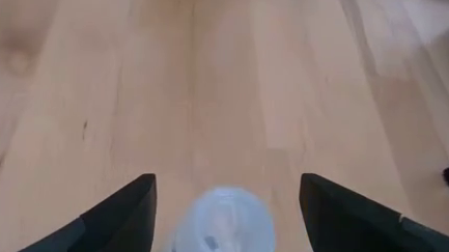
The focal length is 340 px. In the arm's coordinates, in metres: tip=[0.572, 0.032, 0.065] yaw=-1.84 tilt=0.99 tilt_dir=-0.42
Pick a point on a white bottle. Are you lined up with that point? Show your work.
White bottle: pixel (219, 249)
Going straight down, the gripper lands at: (226, 201)
Gap right in the picture ≈ -0.002 m
Gap up in the picture ≈ -0.015 m
Picture right, in the arm's axes = (cos(yaw), sin(yaw)) = (cos(-1.84), sin(-1.84)) = (-0.266, -0.964)
Picture up, in the arm's axes = (-sin(yaw), cos(yaw)) = (0.964, -0.266)
Move = gap right · picture right + gap up · picture up = -0.002 · (-0.266, -0.964) + (-0.015) · (0.964, -0.266) = (-0.014, 0.006) m
Goal = tip + move = (0.572, 0.032) + (-0.014, 0.006) = (0.558, 0.038) m
Length of the move = √((-0.014)² + 0.006²) = 0.015 m
Lined up (within 0.02 m)? 0.015 < 0.02, so yes
